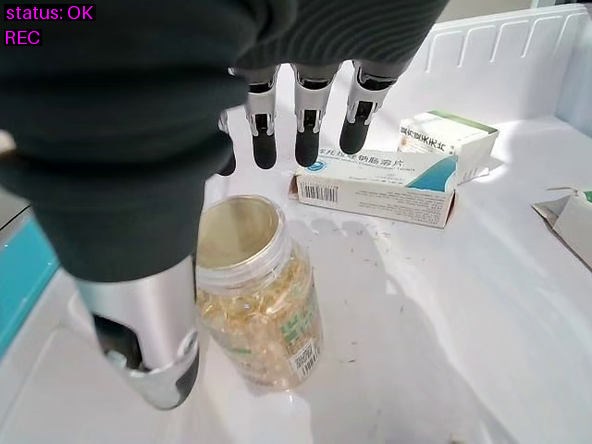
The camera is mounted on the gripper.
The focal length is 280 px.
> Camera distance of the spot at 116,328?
around 6.3 cm
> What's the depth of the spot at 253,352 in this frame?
around 12.2 cm
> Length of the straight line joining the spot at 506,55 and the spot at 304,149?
around 25.1 cm
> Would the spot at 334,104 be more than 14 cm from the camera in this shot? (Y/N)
Y
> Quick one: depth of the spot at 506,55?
around 25.9 cm
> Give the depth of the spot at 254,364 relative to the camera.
around 12.9 cm
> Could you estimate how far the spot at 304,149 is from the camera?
around 14.3 cm
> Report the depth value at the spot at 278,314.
around 11.2 cm
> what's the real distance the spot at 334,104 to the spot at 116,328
around 27.4 cm
